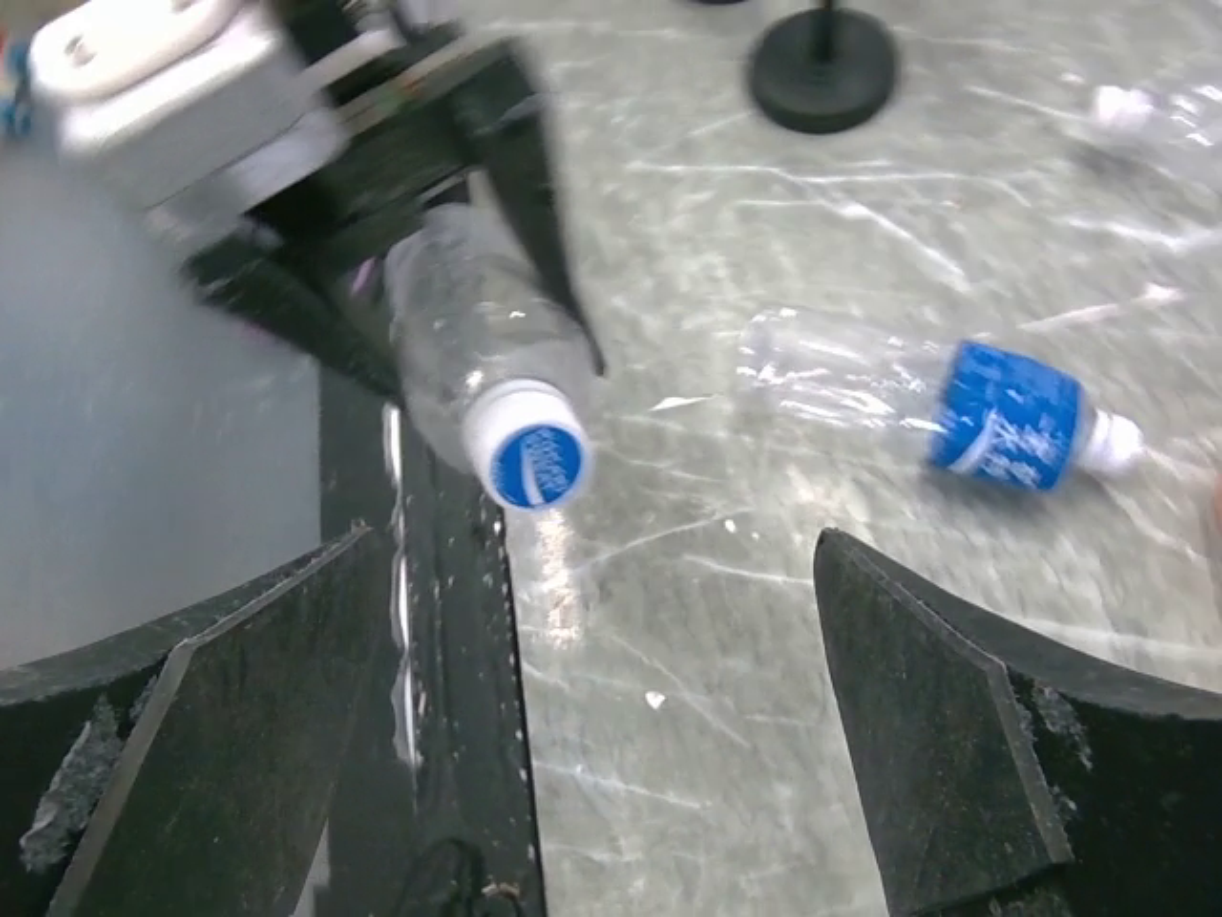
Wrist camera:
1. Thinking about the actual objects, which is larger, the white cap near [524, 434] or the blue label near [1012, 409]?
blue label
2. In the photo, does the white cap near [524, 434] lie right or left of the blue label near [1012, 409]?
left
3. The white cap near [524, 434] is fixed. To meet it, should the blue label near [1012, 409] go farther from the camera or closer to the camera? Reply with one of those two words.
closer
